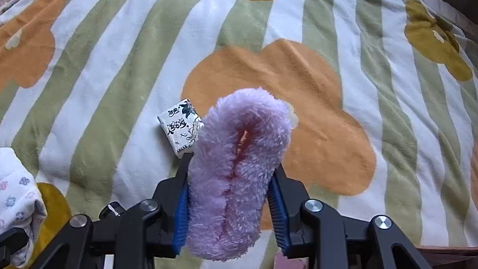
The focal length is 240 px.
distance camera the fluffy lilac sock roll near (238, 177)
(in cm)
about 9.2 cm
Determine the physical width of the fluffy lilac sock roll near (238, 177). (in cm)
about 3.3 cm
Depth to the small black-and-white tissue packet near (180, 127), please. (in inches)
about 11.2 in
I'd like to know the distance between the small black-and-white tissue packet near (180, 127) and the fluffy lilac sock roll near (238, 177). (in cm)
about 20.1 cm
